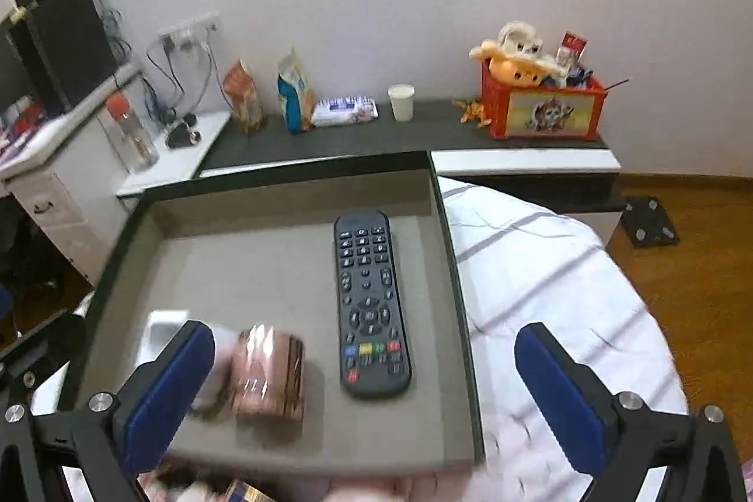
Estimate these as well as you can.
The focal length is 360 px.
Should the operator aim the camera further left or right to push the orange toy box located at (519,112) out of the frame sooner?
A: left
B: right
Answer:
A
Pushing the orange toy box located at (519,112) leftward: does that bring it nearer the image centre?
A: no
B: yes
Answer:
B
